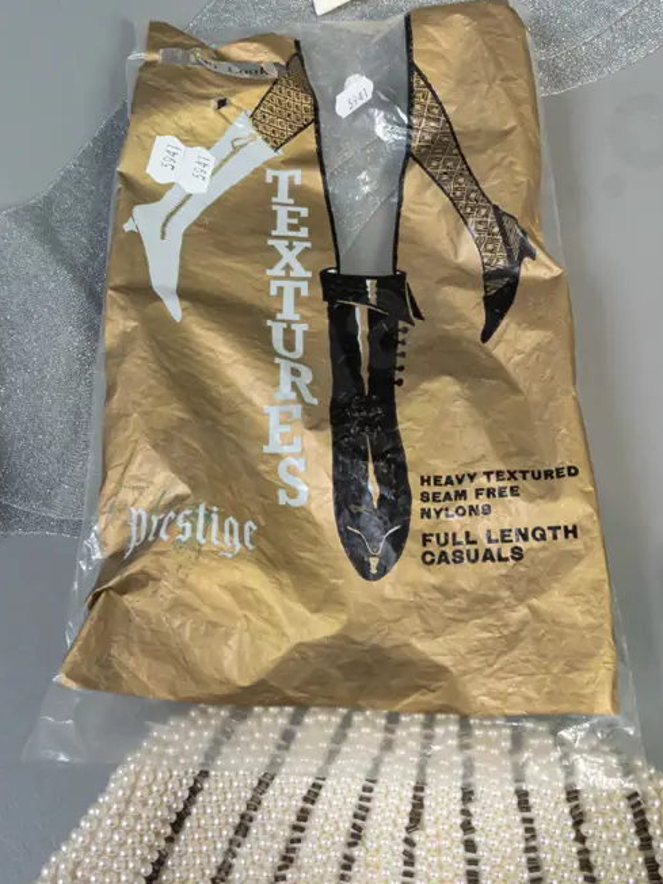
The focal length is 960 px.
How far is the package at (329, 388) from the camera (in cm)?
37.2
